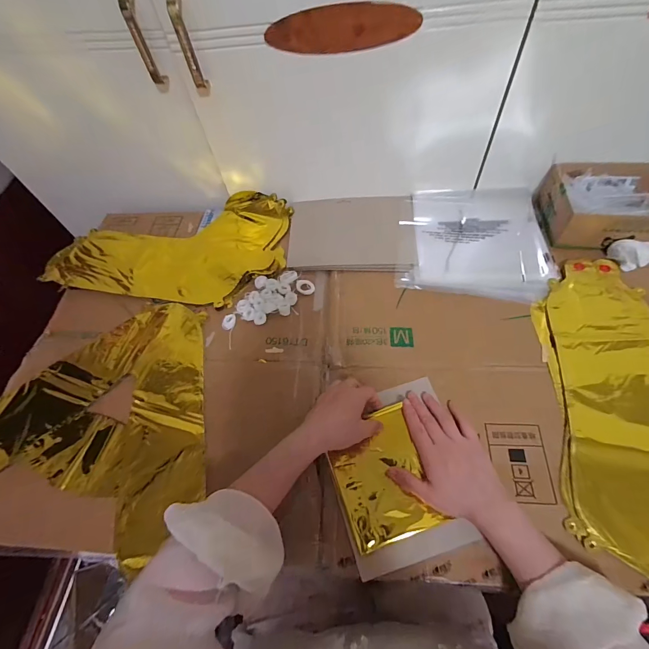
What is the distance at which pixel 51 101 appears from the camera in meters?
0.64

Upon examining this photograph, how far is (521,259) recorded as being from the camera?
565 millimetres

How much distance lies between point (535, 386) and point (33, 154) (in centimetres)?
100.7

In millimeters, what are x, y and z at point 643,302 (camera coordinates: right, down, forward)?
(470, -33, 524)

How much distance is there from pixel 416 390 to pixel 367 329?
4.63 inches

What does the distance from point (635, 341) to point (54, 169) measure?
3.540ft

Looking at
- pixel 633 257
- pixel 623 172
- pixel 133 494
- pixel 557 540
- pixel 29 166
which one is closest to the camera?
pixel 557 540

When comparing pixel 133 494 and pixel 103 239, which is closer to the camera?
pixel 133 494

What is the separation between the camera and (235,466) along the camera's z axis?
18.45 inches

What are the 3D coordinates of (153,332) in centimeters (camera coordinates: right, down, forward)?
(-27.0, 1.3, 56.2)

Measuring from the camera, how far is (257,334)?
0.55 metres

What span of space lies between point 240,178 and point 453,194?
39.9 cm

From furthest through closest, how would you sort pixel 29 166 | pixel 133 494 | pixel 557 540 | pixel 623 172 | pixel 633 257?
pixel 29 166
pixel 623 172
pixel 633 257
pixel 133 494
pixel 557 540

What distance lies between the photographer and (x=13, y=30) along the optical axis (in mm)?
563

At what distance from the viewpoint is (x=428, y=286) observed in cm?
58.0

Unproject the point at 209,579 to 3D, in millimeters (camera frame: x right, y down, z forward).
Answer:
(-101, 225, 314)

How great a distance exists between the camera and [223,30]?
50.9 cm

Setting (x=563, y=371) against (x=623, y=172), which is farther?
(x=623, y=172)

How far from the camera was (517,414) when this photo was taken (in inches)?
18.31

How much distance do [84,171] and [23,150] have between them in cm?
11.8

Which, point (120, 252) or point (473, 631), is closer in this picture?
point (473, 631)

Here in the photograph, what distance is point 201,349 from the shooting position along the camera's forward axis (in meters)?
0.55

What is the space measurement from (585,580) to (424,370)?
0.873 ft
